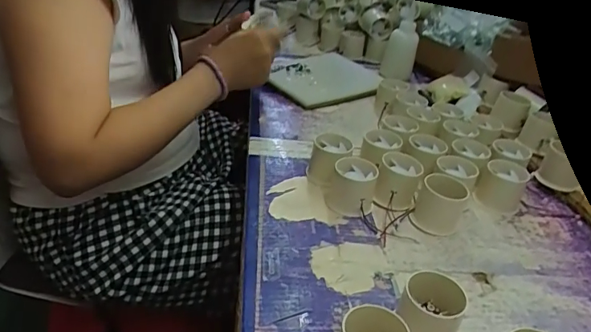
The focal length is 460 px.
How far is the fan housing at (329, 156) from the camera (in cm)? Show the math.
Opposite edges: (335, 133), (322, 187)
Real size ≈ 7.0 cm
Apparent size = √((335 − 322)² + (187 − 133)²) = 56 px
Distance from the camera = focal length × real size ÷ apparent size = 460 × 7.0 ÷ 56 = 57.5 cm
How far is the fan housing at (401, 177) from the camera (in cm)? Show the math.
Opposite edges: (407, 154), (390, 208)
Real size ≈ 6.9 cm
Apparent size = √((407 − 390)² + (208 − 154)²) = 57 px
Distance from the camera = focal length × real size ÷ apparent size = 460 × 6.9 ÷ 57 = 55.7 cm
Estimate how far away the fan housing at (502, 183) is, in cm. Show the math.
Opposite edges: (511, 161), (491, 210)
Real size ≈ 6.6 cm
Apparent size = √((511 − 491)² + (210 − 161)²) = 53 px
Distance from the camera = focal length × real size ÷ apparent size = 460 × 6.6 ÷ 53 = 57.3 cm
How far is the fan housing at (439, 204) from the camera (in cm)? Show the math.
Opposite edges: (451, 176), (428, 233)
Real size ≈ 7.0 cm
Apparent size = √((451 − 428)² + (233 − 176)²) = 61 px
Distance from the camera = focal length × real size ÷ apparent size = 460 × 7.0 ÷ 61 = 52.8 cm
